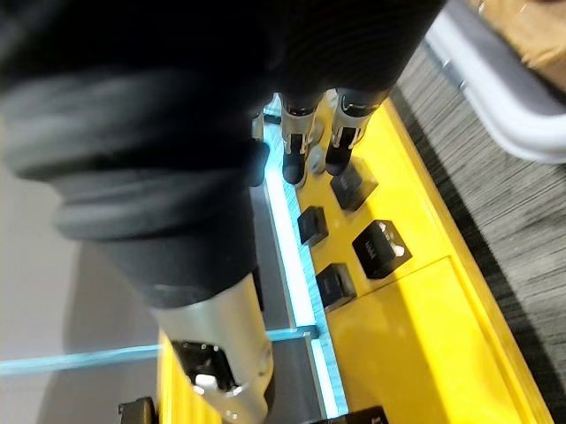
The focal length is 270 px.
In this image, the depth of the point at (204, 276) is roughly 7 cm.
The point at (526, 189) sits 51 cm from the camera.
For the point at (44, 364) versus the point at (538, 312), closer to the camera is the point at (538, 312).
Comparing the point at (255, 264) with the point at (319, 255), the object at greater depth is the point at (319, 255).
In this image, the depth of the point at (327, 291) is roughly 72 cm.
